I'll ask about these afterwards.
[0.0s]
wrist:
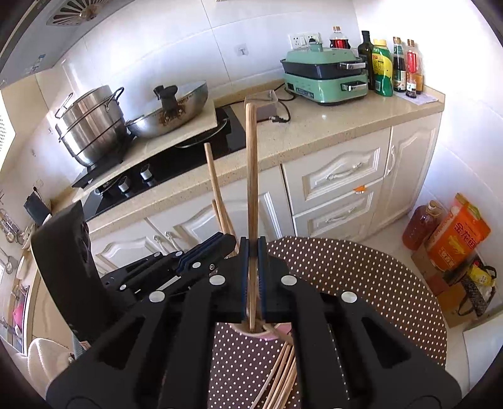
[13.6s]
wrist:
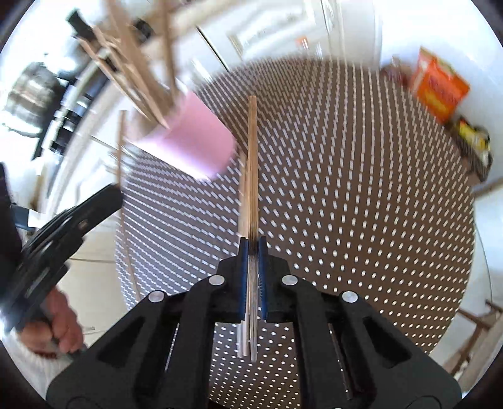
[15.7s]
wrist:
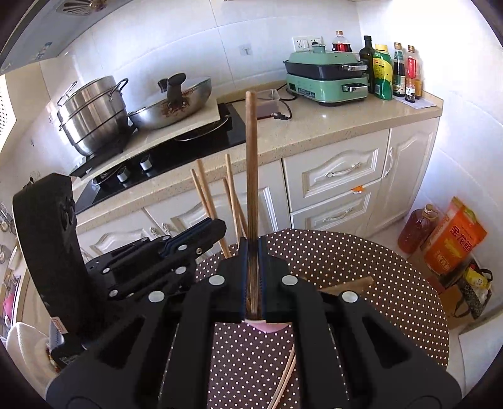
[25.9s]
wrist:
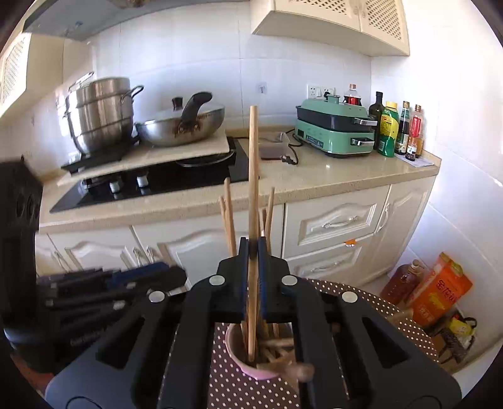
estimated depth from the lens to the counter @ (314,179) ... 50.8 cm.
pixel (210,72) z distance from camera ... 76.7 cm.
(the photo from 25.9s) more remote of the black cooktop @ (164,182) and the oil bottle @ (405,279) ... The oil bottle.
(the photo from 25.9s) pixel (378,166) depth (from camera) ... 58.2 cm.
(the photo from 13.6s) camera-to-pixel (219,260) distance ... 21.1 cm.
